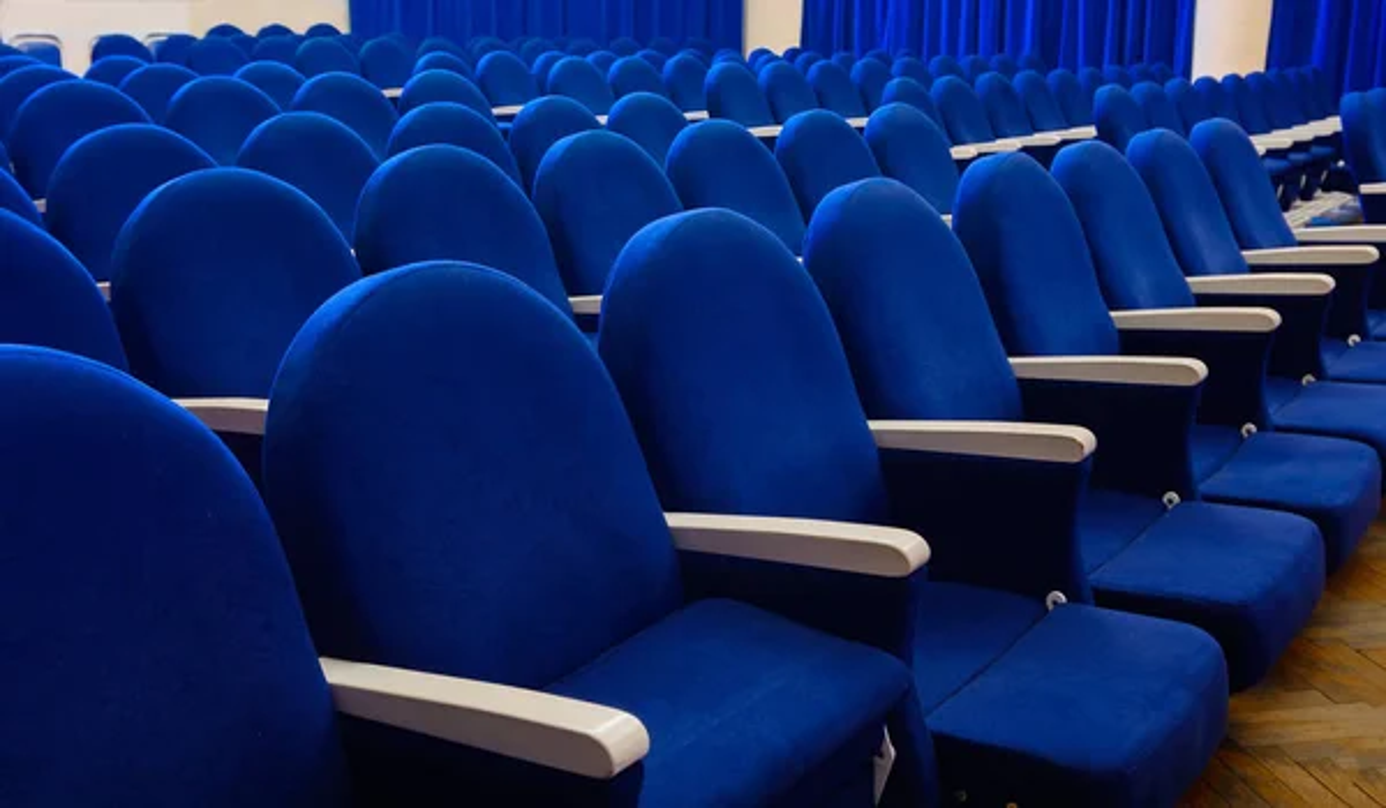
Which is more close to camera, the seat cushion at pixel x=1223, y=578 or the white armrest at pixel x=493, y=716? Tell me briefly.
The white armrest.
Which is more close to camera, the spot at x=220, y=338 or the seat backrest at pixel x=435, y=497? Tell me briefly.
The seat backrest at pixel x=435, y=497.
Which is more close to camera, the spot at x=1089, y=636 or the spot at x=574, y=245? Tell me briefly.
The spot at x=1089, y=636.
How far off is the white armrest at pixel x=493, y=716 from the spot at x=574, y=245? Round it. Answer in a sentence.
It comes to 225 centimeters.
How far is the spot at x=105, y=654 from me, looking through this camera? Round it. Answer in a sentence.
Its depth is about 239 centimeters.
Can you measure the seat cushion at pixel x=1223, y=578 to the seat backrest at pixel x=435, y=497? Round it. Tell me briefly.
Estimated: 137 centimeters.
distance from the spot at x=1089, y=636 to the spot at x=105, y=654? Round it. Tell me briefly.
About 150 centimeters apart.
